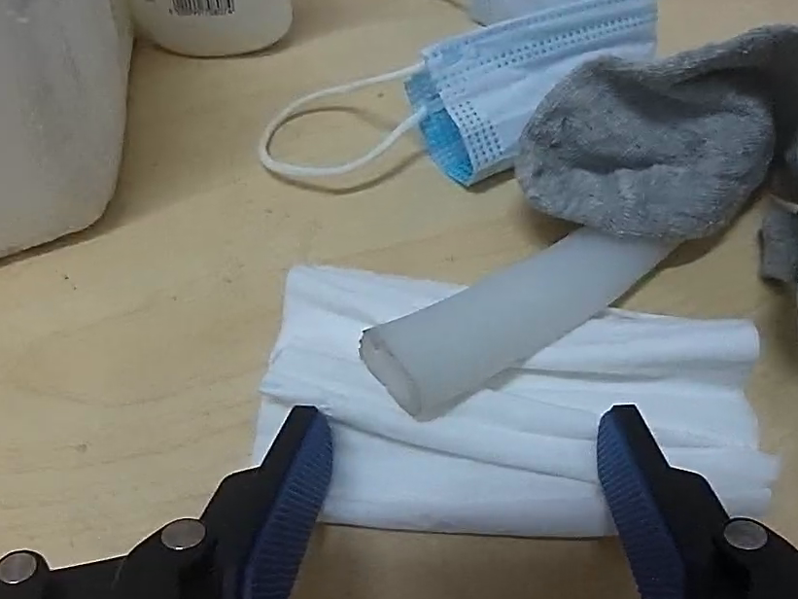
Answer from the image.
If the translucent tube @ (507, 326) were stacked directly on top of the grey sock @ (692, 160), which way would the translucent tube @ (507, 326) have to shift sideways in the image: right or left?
right
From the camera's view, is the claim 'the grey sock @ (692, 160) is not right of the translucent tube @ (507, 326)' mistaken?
yes
